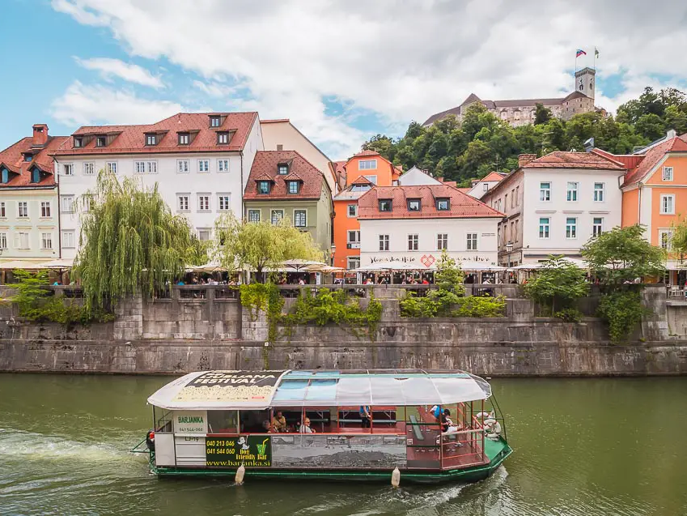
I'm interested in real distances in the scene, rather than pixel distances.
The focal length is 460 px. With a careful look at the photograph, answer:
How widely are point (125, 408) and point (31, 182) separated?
25.3 metres

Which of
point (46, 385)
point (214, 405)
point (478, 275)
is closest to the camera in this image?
point (214, 405)

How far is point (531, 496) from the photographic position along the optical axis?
12.7 metres

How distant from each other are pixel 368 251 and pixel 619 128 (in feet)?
174

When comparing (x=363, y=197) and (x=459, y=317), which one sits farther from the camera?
(x=363, y=197)

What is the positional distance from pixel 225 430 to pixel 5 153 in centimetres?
3866

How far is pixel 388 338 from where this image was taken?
24.3m

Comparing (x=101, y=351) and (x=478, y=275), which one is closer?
(x=101, y=351)

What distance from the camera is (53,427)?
16461 millimetres

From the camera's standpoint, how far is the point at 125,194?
24.0 m

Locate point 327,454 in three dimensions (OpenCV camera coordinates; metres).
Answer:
(-0.47, 5.54, 13.09)

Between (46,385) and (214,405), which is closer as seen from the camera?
(214,405)

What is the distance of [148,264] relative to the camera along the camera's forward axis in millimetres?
23898

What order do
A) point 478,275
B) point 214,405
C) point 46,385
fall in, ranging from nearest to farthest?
point 214,405 < point 46,385 < point 478,275

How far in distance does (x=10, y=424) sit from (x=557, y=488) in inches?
735

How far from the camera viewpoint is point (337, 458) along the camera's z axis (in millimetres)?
13070

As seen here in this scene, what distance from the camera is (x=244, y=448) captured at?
13003 millimetres

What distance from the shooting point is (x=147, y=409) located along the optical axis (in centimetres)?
1848

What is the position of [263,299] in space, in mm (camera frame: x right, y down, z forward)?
(-4239, 2174, 24170)

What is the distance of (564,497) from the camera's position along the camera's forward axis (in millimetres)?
12726

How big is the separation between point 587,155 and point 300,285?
24.9m

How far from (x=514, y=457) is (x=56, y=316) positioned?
23.0 meters

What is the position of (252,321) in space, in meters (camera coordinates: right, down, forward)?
(-4.80, 3.33, 24.20)
